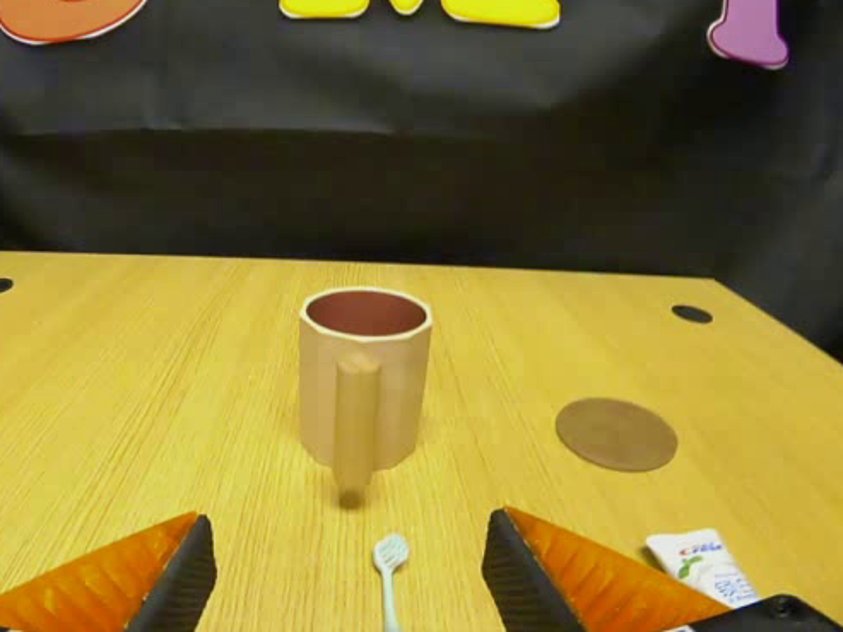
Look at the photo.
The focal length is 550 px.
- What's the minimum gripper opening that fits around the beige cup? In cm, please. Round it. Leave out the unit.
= 7
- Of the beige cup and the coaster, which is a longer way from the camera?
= coaster
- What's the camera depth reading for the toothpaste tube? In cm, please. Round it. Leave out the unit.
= 21
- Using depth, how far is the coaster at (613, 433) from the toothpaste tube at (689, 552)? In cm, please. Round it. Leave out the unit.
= 14
